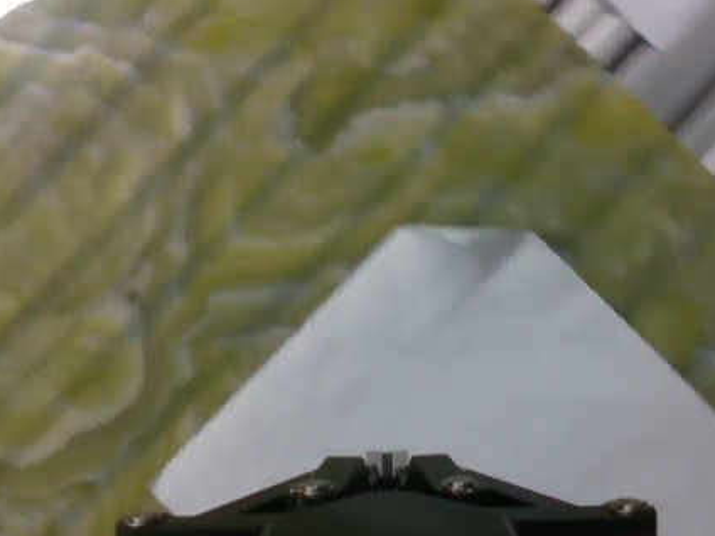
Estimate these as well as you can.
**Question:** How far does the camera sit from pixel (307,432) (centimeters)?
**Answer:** 34.1

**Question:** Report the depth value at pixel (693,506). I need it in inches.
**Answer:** 13.0

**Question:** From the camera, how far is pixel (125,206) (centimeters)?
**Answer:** 34.5

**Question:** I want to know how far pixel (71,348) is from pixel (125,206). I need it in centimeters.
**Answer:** 6.7

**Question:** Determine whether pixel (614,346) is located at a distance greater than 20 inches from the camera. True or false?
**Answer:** False

